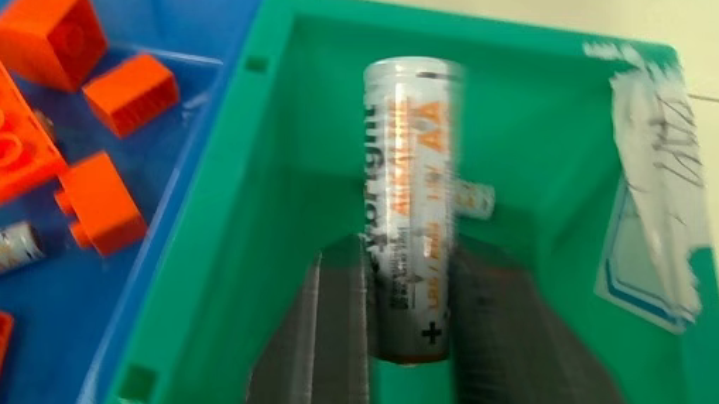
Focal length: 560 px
Q1. Tell me the width of the battery near (413, 205) in the real world. Answer in inches.
A1. 0.6 inches.

Q2. Give me a length estimate for the battery near (413, 205). Answer in inches.
A2. 1.9 inches.

